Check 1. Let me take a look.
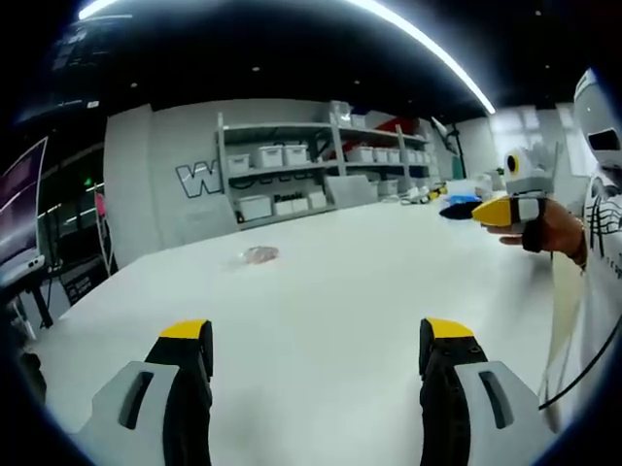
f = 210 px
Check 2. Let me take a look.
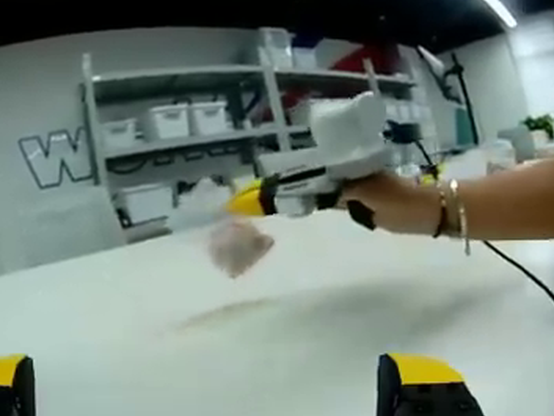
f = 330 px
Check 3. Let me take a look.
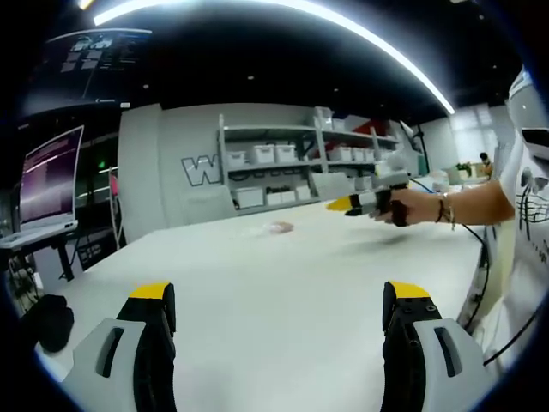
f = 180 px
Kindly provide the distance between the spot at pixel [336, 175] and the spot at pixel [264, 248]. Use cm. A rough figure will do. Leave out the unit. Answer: 159
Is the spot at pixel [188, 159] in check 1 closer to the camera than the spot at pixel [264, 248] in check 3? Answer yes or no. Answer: No
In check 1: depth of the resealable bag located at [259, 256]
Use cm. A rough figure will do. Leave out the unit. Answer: 46
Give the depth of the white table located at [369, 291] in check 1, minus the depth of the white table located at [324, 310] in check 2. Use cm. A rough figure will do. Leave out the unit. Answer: -12
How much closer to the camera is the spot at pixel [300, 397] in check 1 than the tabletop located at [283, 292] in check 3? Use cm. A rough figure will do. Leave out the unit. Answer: 12
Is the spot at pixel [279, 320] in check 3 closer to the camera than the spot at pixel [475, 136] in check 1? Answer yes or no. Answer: Yes
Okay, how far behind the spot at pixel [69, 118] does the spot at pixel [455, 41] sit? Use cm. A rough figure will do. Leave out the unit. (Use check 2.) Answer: 219
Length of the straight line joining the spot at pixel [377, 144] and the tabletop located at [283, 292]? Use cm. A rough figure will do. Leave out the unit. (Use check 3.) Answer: 408
